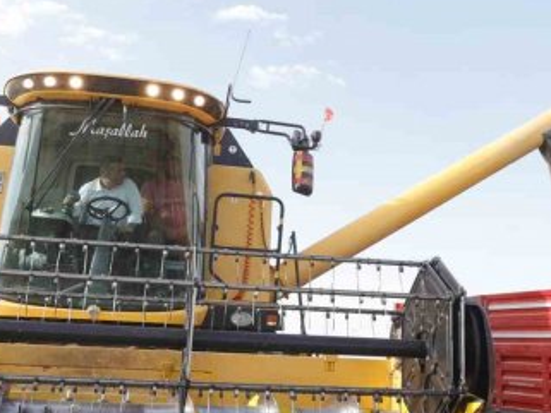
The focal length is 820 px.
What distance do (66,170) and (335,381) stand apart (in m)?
2.47

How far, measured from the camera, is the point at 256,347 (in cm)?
467

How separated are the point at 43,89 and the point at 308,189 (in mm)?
2177

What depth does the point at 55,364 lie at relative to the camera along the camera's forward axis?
5.26 metres

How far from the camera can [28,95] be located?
6211 millimetres

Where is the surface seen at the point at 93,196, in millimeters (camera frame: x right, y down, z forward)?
(-1298, -81, 6014)

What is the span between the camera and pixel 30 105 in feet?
20.6

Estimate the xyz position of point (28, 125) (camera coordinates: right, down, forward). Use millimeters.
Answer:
(-1841, -610, 6262)

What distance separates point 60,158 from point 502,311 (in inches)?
198

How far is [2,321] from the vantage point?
15.0 feet

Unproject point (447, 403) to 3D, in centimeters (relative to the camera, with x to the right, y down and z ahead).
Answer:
(92, 106, 445)

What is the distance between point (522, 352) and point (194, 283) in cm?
478

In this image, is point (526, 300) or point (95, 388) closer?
point (95, 388)

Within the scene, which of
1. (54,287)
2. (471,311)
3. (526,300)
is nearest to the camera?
(471,311)

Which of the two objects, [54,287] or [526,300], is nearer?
[54,287]

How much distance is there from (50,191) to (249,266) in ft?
5.22

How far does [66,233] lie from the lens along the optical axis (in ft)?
19.7

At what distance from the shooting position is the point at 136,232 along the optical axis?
5.96 metres

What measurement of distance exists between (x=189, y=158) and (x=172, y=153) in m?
0.14

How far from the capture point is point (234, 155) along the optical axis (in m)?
7.42

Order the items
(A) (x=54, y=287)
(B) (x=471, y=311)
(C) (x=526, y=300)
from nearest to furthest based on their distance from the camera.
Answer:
(B) (x=471, y=311)
(A) (x=54, y=287)
(C) (x=526, y=300)

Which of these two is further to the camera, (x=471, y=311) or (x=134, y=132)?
(x=134, y=132)

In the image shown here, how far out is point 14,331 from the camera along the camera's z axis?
4519mm
